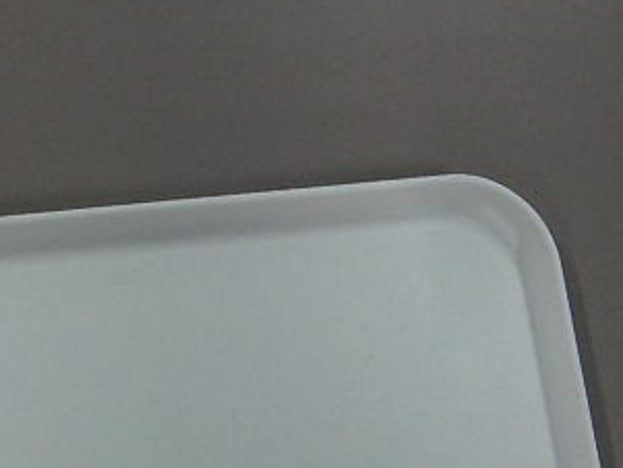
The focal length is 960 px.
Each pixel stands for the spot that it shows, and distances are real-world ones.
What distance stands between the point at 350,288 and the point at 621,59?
0.458 ft

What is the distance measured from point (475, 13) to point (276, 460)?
0.581 feet

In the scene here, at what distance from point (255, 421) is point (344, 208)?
7.8cm

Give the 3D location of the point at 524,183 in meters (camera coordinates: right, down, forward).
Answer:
(0.076, -0.018, 0.350)

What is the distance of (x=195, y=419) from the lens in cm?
30.7

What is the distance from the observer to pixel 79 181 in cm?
31.5

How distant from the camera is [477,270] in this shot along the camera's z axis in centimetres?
33.8

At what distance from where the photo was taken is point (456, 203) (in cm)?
33.9

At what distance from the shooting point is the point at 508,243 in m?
0.34

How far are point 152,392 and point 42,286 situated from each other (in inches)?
1.92

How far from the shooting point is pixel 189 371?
1.017ft

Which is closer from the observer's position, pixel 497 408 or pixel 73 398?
pixel 73 398

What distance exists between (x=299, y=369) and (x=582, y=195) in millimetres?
123

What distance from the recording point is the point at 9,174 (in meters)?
0.31

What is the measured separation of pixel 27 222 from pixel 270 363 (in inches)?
3.56

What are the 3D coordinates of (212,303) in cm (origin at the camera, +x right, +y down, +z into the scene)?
(-3.3, 2.3, 31.6)

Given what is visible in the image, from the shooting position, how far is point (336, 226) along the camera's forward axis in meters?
0.33

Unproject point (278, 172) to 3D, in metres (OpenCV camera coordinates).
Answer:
(-0.011, -0.021, 0.331)

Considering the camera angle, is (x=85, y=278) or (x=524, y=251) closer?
(x=85, y=278)

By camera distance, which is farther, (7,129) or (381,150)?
(381,150)

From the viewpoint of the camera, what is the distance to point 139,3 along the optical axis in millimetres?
332
